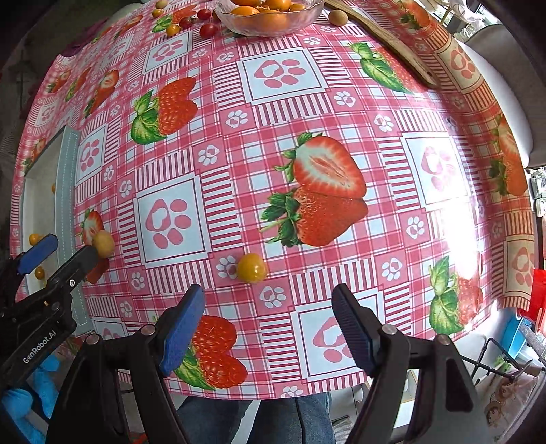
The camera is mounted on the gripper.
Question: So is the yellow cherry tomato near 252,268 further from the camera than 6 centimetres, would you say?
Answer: Yes.

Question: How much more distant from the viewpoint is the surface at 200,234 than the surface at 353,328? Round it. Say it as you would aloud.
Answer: Eight centimetres.

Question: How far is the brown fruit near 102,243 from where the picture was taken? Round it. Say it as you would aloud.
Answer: Sixteen centimetres.

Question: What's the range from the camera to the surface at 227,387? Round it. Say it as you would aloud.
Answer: Fifteen centimetres.

